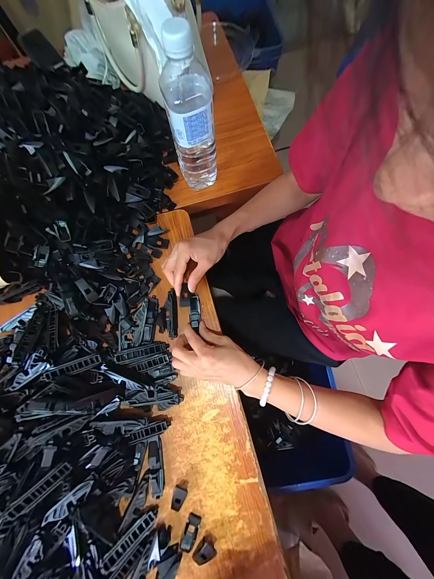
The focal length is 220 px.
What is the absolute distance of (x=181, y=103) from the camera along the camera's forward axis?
0.266 meters

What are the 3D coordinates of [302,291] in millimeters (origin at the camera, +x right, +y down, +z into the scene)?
(141, 3, 357)

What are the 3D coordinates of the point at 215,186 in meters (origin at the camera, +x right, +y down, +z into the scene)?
(-0.004, -0.201, 0.423)

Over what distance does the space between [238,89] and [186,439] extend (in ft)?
2.204

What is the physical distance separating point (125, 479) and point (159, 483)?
0.052 m

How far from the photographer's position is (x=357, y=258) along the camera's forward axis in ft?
0.832

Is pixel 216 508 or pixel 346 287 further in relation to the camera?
pixel 216 508

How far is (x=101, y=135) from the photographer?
0.361m

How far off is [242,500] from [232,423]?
10.0cm

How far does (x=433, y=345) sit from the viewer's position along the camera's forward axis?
202mm

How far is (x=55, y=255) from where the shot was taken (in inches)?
14.50

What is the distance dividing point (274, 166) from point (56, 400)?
1.759ft

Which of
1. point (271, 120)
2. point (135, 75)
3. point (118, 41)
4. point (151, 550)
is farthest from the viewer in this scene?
point (271, 120)

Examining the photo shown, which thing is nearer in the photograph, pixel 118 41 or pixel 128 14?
pixel 128 14

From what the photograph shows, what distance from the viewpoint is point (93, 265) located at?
0.368m

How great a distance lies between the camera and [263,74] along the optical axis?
2.498 feet

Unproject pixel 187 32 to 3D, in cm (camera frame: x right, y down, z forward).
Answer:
(-3.0, -25.9, 21.9)

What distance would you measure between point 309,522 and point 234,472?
72.6 centimetres

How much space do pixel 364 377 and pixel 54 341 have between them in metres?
0.720

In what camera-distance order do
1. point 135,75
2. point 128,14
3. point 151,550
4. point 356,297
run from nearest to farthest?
1. point 356,297
2. point 151,550
3. point 128,14
4. point 135,75

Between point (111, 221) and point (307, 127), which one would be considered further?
point (111, 221)

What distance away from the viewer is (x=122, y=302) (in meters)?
0.350

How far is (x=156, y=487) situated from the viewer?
1.004ft
